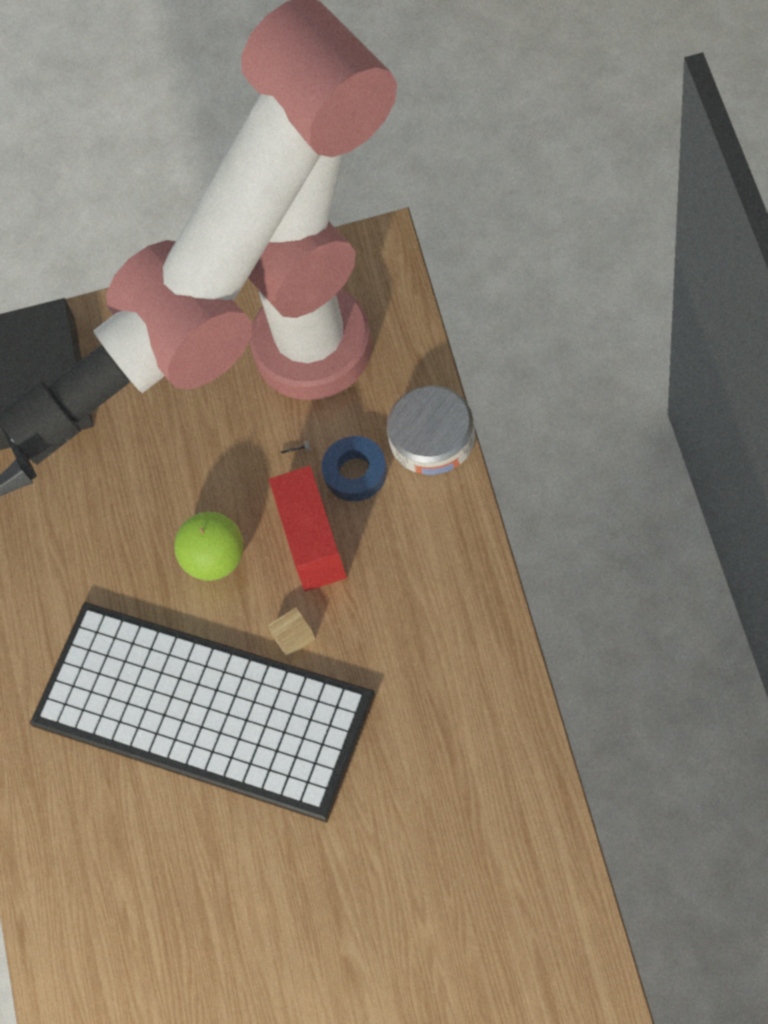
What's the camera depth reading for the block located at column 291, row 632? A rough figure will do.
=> 1.8 m
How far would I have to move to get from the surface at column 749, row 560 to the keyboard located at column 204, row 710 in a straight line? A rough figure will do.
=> 0.8 m
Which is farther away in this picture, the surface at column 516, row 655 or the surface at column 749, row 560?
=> the surface at column 749, row 560
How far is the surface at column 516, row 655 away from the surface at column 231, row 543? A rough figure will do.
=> 0.3 m
